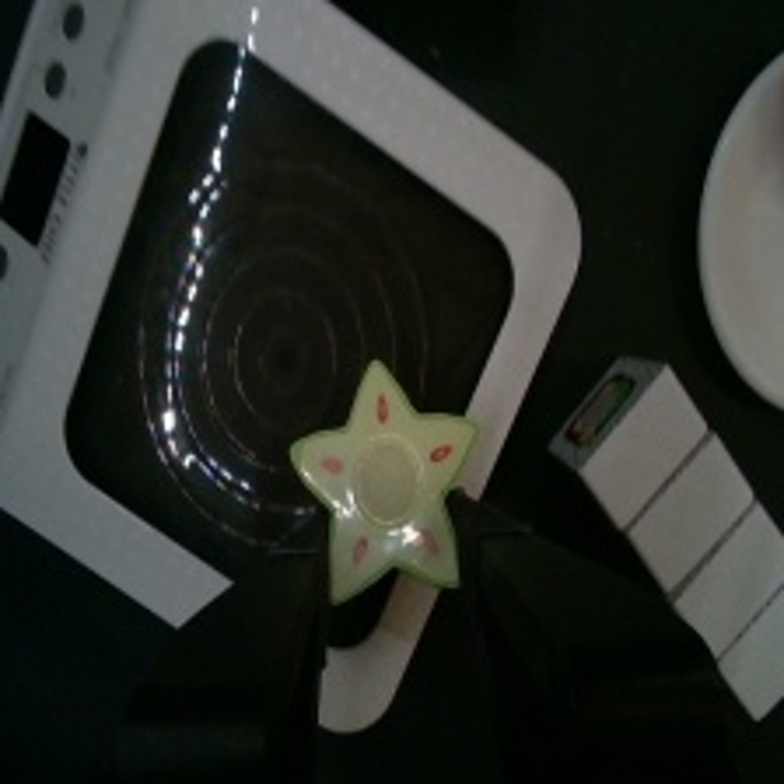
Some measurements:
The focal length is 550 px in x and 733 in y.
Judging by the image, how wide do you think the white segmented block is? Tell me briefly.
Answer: roughly 2.1 cm
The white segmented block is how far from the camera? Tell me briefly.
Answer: 17.4 cm, roughly.
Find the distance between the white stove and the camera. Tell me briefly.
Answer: Its depth is about 20.0 cm.
